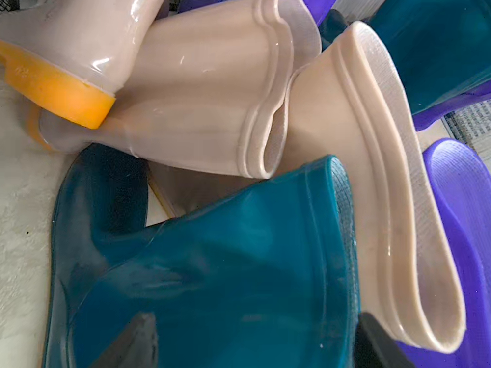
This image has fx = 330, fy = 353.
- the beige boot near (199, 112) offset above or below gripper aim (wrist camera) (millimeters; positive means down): -2
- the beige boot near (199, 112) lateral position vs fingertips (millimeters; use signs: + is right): -40
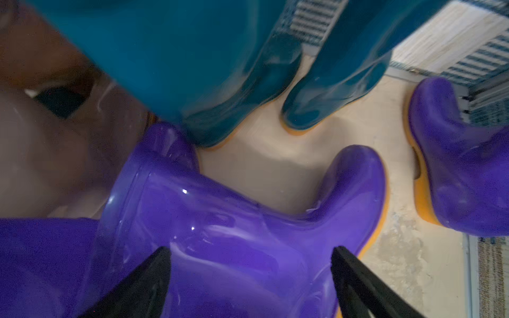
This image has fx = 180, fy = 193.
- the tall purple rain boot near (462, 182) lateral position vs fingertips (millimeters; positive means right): +279
